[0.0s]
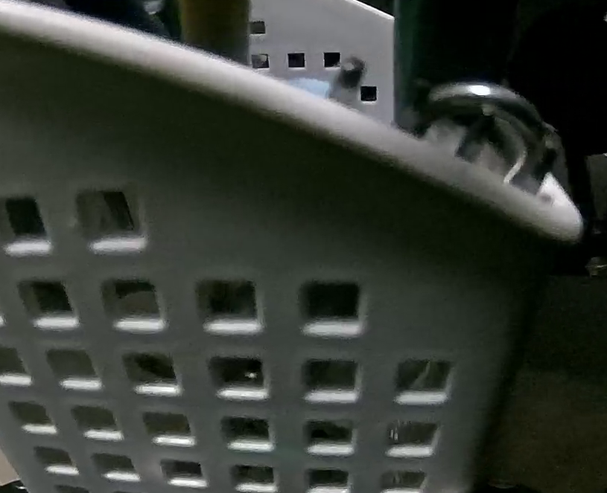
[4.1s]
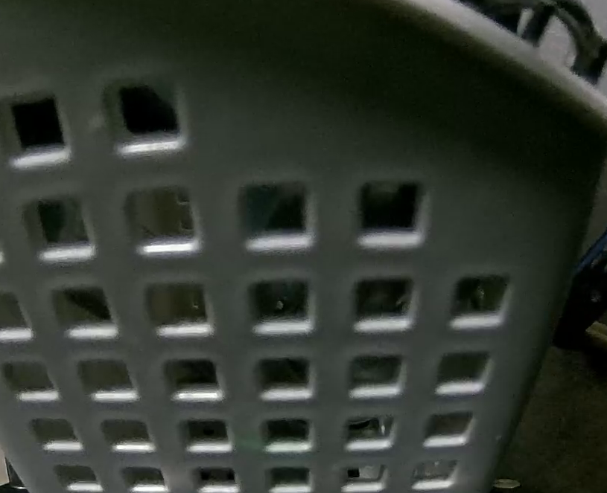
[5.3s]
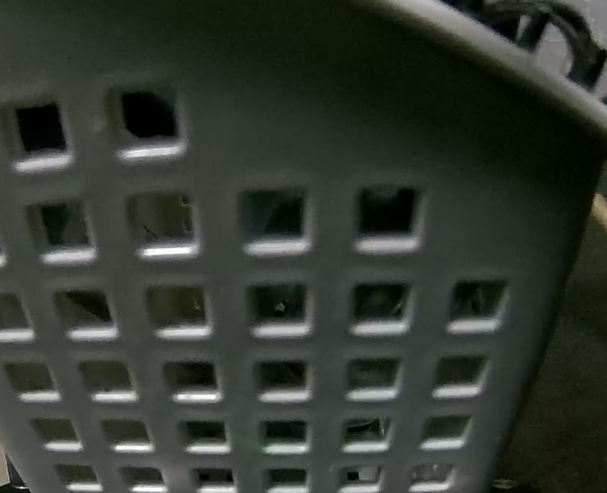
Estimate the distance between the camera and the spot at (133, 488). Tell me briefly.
Depth: 6.5cm.
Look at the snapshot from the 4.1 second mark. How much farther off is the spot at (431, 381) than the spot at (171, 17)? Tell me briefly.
That's about 2.1cm.
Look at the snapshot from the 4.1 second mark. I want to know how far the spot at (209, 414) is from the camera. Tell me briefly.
Around 6.3cm.
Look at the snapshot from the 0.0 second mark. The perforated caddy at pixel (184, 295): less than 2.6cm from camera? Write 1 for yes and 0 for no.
0
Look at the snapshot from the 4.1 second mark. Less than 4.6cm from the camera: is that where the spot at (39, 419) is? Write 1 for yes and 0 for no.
0
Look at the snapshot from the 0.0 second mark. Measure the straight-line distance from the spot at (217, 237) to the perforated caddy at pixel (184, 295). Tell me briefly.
About 0.8cm apart.
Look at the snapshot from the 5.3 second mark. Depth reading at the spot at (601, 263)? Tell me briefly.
28.4cm from the camera.
